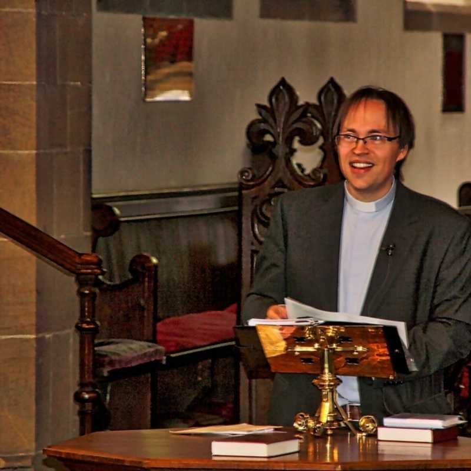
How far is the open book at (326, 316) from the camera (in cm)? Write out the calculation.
Endpoints: (284, 300), (411, 356)
Real size ≈ 36.3 cm
Size in pixels = √((411 - 284)² + (356 - 300)²) = 139 px
Focal length ≈ 2450 px
Distance = focal length · real size / size in pixels = 2450 · 36.3 / 139 = 639.8 cm
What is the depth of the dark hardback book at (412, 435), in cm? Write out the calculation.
Endpoints: (377, 435), (458, 435)
Real size ≈ 20.9 cm
Size in pixels = 458 - 377 = 81 px
Distance = focal length · real size / size in pixels = 2450 · 20.9 / 81 = 632.2 cm
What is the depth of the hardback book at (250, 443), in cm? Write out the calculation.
Endpoints: (211, 448), (300, 443)
Real size ≈ 21.4 cm
Size in pixels = √((300 - 211)² + (448 - 443)²) = 89 px
Distance = focal length · real size / size in pixels = 2450 · 21.4 / 89 = 589.1 cm
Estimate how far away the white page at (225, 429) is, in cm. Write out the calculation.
Endpoints: (173, 434), (280, 427)
Real size ≈ 28.4 cm
Size in pixels = √((280 - 173)² + (434 - 427)²) = 107 px
Distance = focal length · real size / size in pixels = 2450 · 28.4 / 107 = 650.3 cm
